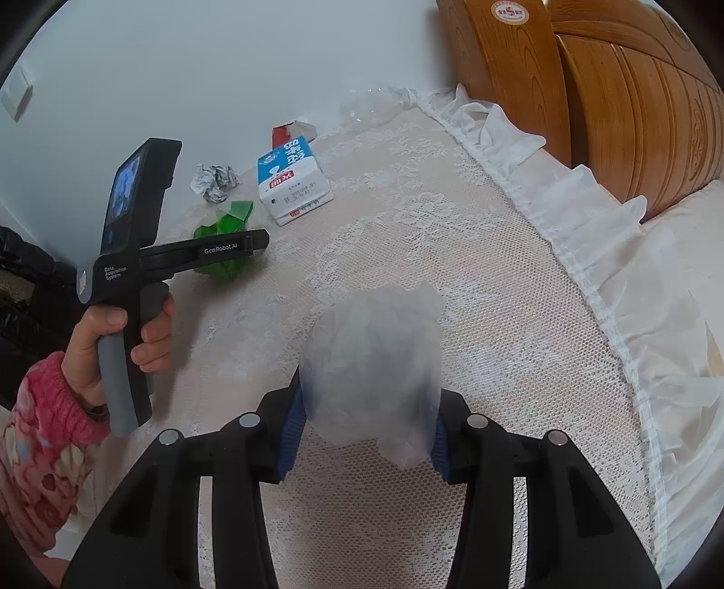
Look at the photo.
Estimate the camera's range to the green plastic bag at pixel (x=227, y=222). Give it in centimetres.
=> About 21.7cm
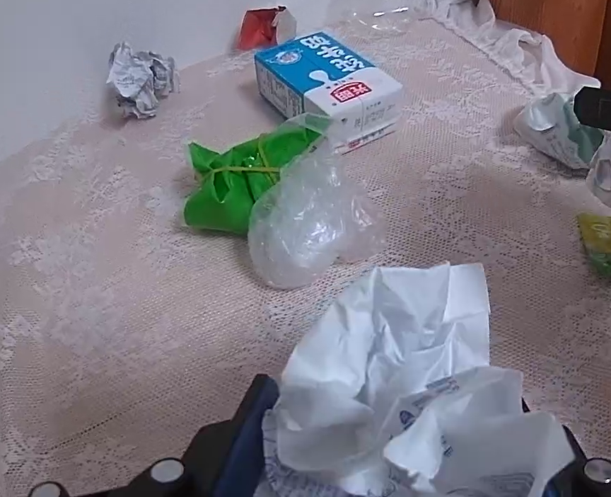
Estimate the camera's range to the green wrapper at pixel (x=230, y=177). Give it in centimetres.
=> About 24.0cm
